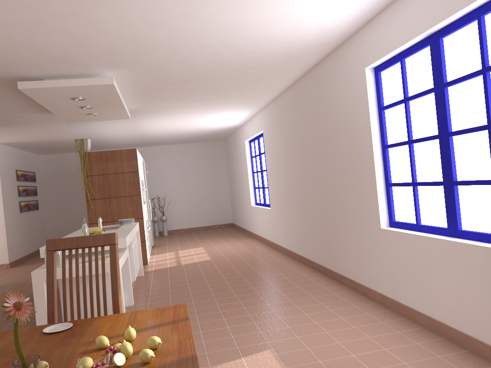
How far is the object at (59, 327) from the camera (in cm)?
165.9
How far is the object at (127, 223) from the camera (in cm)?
620.6
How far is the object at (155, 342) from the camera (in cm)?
135.5
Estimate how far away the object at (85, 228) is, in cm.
444.8
